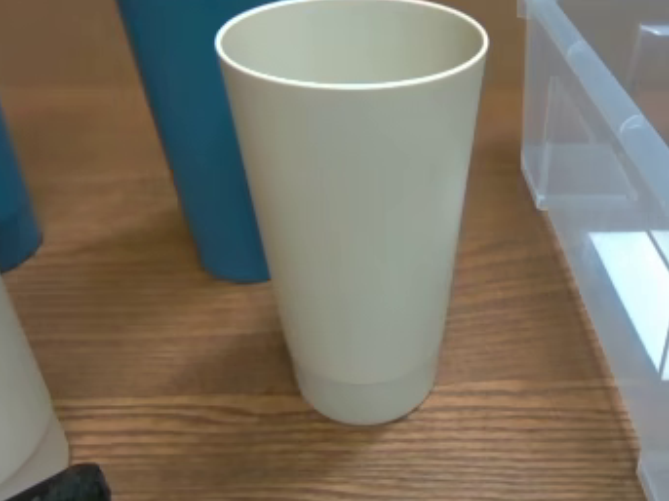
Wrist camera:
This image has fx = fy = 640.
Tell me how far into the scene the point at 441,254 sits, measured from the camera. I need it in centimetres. 23.9 centimeters
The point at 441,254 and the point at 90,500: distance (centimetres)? 16.7 centimeters
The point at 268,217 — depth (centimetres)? 23.3 centimeters
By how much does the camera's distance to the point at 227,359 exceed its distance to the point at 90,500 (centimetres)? 23.5 centimeters
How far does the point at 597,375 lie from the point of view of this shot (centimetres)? 30.0 centimeters
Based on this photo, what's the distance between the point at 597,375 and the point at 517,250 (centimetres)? 10.7 centimeters
